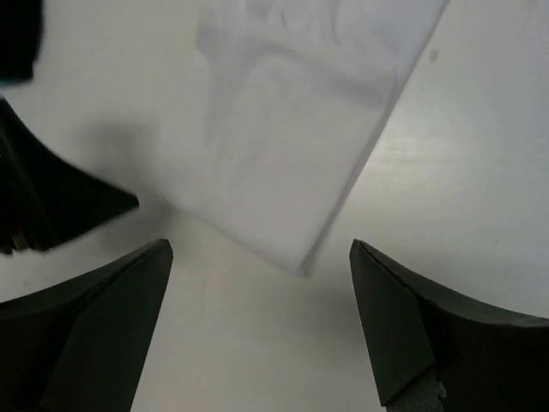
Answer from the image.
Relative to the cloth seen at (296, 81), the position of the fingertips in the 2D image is lower.
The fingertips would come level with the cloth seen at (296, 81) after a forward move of 21 centimetres.
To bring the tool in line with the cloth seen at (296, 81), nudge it right.
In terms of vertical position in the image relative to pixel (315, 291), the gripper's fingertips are further up.
